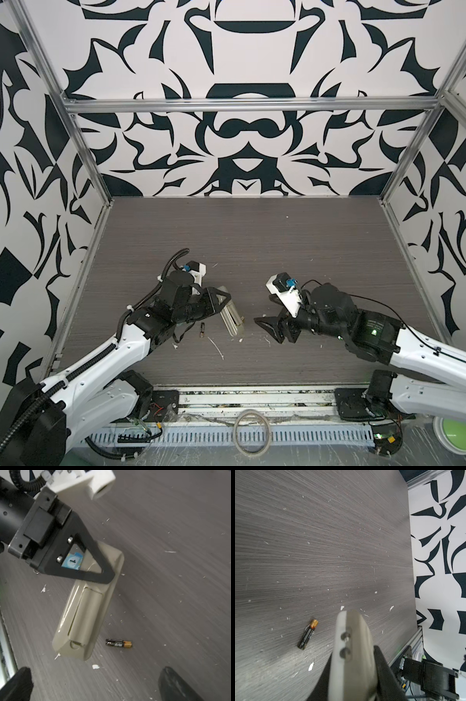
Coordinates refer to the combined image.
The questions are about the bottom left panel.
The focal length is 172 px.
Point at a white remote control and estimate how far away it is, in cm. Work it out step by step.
Position in the image: (85, 618)
Edge pixels: (69, 594), (107, 608)
Size in the image = √((107 − 69)² + (608 − 594)²) = 40 px
Real size ≈ 4.8 cm
Depth = focal length × real size ÷ size in the image = 172 × 4.8 ÷ 40 = 20.6 cm
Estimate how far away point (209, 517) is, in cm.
41.7
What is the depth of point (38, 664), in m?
0.30
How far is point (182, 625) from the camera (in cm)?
29.5
